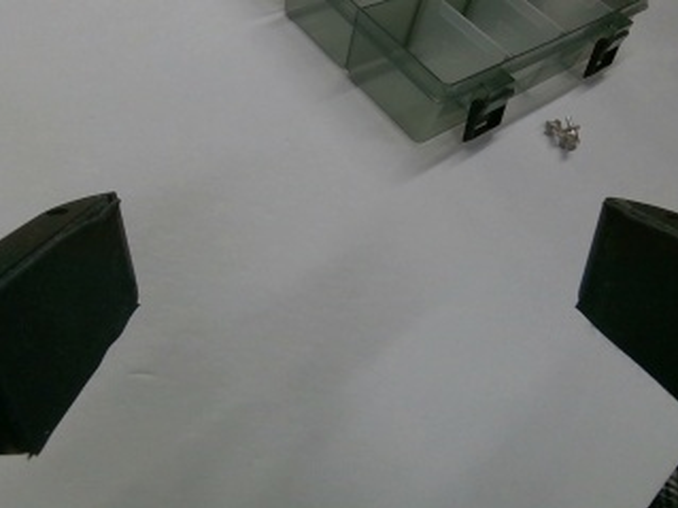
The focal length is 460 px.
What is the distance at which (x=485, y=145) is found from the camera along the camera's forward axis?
0.839 feet

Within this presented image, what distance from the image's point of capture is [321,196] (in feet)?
0.72

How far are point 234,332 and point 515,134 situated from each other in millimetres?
192

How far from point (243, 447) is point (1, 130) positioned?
0.18 m

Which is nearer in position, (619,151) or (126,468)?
(126,468)

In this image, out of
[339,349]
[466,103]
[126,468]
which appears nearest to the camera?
[126,468]

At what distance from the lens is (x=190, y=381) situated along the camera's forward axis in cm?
16.6

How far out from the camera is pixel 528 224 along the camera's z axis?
0.23 meters

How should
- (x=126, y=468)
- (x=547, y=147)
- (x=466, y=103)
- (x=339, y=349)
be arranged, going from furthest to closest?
1. (x=547, y=147)
2. (x=466, y=103)
3. (x=339, y=349)
4. (x=126, y=468)

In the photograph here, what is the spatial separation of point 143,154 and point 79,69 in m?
0.07

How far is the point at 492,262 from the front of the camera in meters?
0.22

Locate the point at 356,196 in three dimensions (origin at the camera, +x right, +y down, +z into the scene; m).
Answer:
(0.008, -0.028, 0.222)

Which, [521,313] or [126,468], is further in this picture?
[521,313]

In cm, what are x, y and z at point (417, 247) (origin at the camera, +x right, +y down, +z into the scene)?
(3.6, -0.3, 21.3)

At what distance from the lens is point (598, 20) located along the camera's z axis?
0.875ft

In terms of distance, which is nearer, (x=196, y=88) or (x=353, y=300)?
(x=353, y=300)

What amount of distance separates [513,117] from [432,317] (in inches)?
5.69

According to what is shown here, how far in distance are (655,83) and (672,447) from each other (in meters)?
0.25

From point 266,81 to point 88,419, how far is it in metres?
0.18

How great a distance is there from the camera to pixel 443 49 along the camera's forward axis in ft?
0.85

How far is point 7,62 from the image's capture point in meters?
0.22

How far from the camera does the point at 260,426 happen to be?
163 mm

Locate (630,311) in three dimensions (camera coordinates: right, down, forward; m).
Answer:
(0.050, 0.010, 0.080)
